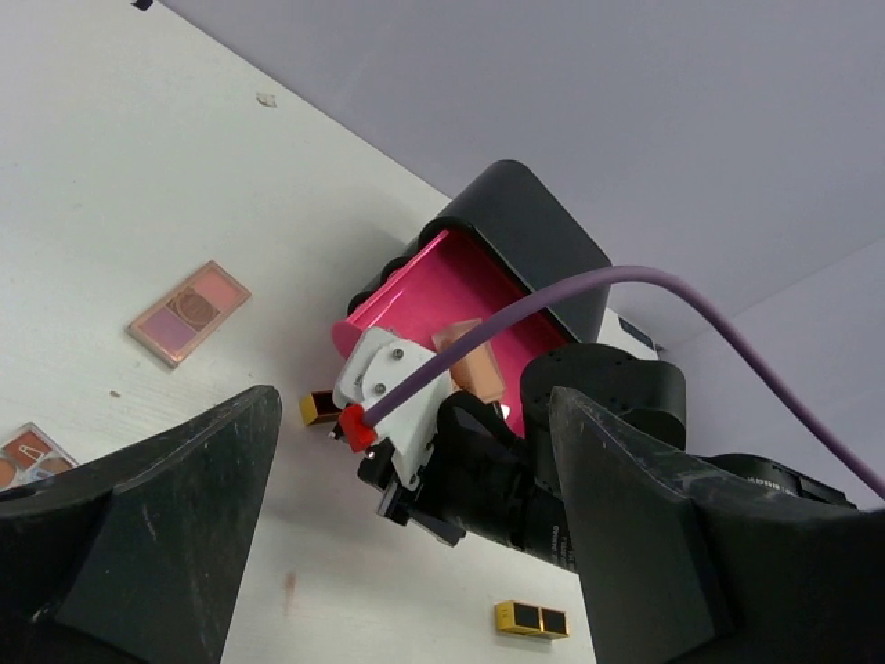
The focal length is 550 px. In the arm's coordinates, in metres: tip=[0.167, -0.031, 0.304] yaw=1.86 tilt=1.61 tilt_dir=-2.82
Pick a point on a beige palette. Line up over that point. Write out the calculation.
Beige palette: pixel (198, 305)
Where the gripper would land: (109, 618)
Gap right in the image ≈ -0.024 m (as if seen from straight overhead; perspective puts the point's pixel right of the landing spot)
Gap up in the image ≈ 0.236 m
Image right, in the arm's axes = (cos(yaw), sin(yaw)) = (cos(1.86), sin(1.86)) = (-0.285, 0.958)
Image up, in the arm's axes = (-sin(yaw), cos(yaw)) = (-0.958, -0.285)
Move = gap right * image right + gap up * image up = -0.024 * (-0.285, 0.958) + 0.236 * (-0.958, -0.285) = (-0.219, -0.090) m
New position = tip + move = (0.167, -0.031) + (-0.219, -0.090) = (-0.052, -0.121) m
Length of the move = sqrt((-0.219)^2 + (-0.090)^2) = 0.237 m
Lined up already (within 0.02 m)? 0.237 >= 0.02, so no
